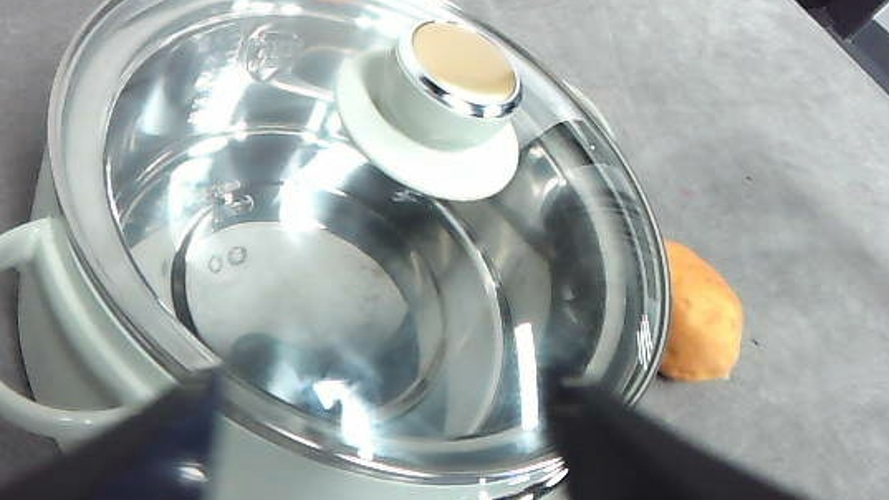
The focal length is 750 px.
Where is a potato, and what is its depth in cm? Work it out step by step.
Pixel: (704, 343)
Endpoints: (700, 380), (705, 261)
Apparent size = sqrt((705 - 700)^2 + (380 - 261)^2) = 119 px
True size: about 7.5 cm
Depth = focal length * true size / apparent size = 750 * 7.5 / 119 = 47.3 cm
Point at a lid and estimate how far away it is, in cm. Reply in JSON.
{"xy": [331, 191], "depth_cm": 38.5}
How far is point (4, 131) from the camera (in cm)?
39.6
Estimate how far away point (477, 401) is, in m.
0.326
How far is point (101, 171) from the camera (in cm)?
24.7
